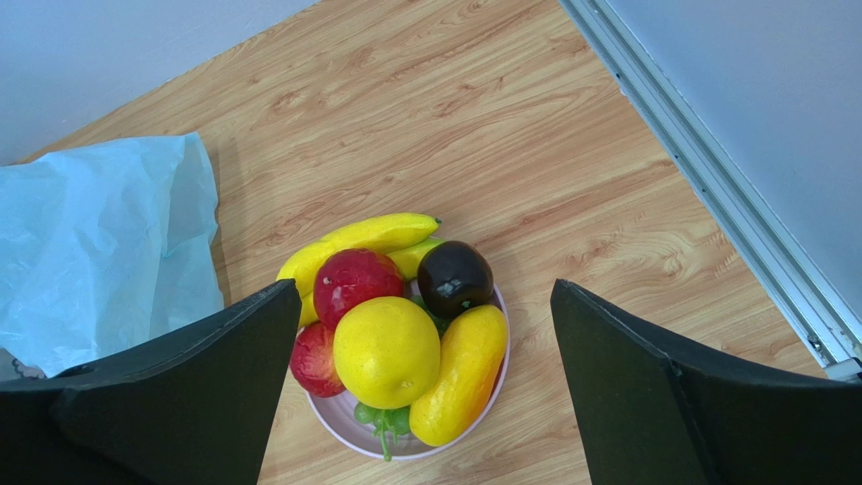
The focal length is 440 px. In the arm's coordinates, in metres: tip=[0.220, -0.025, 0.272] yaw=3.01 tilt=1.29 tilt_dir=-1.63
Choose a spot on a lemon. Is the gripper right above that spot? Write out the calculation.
Lemon: at (387, 341)
Spot straight below the gripper: (497, 363)
Gap right in the picture ≈ -0.065 m
Gap up in the picture ≈ 0.009 m
Picture right, in the arm's axes = (cos(yaw), sin(yaw)) = (cos(3.01), sin(3.01)) = (-0.991, 0.131)
Picture up, in the arm's axes = (-sin(yaw), cos(yaw)) = (-0.131, -0.991)
Move = gap right · picture right + gap up · picture up = -0.065 · (-0.991, 0.131) + 0.009 · (-0.131, -0.991) = (0.063, -0.017) m
Target = tip + move = (0.220, -0.025) + (0.063, -0.017) = (0.283, -0.042) m
Distance to move = √(0.063² + (-0.017)²) = 0.065 m
Lined up (within 0.02 m)? 0.065 ≥ 0.02, so no
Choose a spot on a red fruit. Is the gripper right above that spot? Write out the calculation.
Red fruit: at (357, 275)
Spot straight below the gripper: (497, 363)
Gap right in the picture ≈ -0.098 m
Gap up in the picture ≈ 0.065 m
Picture right, in the arm's axes = (cos(yaw), sin(yaw)) = (cos(3.01), sin(3.01)) = (-0.991, 0.131)
Picture up, in the arm's axes = (-sin(yaw), cos(yaw)) = (-0.131, -0.991)
Move = gap right · picture right + gap up · picture up = -0.098 · (-0.991, 0.131) + 0.065 · (-0.131, -0.991) = (0.089, -0.077) m
Target = tip + move = (0.220, -0.025) + (0.089, -0.077) = (0.309, -0.102) m
Distance to move = √(0.089² + (-0.077)²) = 0.118 m
Lined up (within 0.02 m)? 0.118 ≥ 0.02, so no
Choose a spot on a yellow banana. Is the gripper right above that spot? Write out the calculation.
Yellow banana: at (387, 233)
Spot straight below the gripper: (497, 363)
Gap right in the picture ≈ -0.090 m
Gap up in the picture ≈ 0.116 m
Picture right, in the arm's axes = (cos(yaw), sin(yaw)) = (cos(3.01), sin(3.01)) = (-0.991, 0.131)
Picture up, in the arm's axes = (-sin(yaw), cos(yaw)) = (-0.131, -0.991)
Move = gap right · picture right + gap up · picture up = -0.090 · (-0.991, 0.131) + 0.116 · (-0.131, -0.991) = (0.074, -0.127) m
Target = tip + move = (0.220, -0.025) + (0.074, -0.127) = (0.294, -0.152) m
Distance to move = √(0.074² + (-0.127)²) = 0.147 m
Lined up (within 0.02 m)? 0.147 ≥ 0.02, so no
